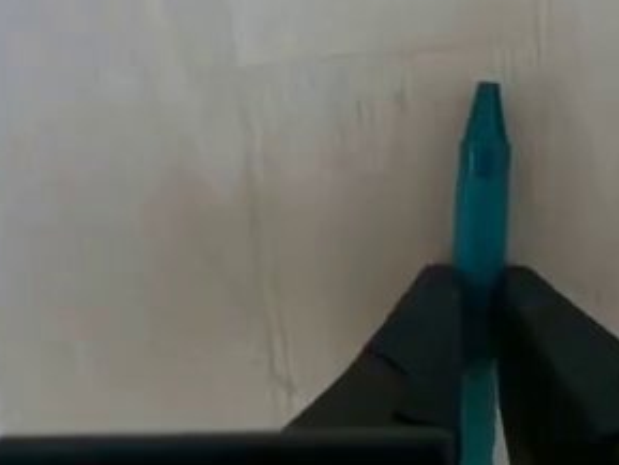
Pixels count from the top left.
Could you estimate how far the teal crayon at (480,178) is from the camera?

99 mm

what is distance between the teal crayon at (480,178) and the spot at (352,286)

26 mm

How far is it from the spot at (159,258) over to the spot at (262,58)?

35 mm

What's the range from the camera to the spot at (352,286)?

109 mm

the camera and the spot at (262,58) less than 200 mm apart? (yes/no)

yes

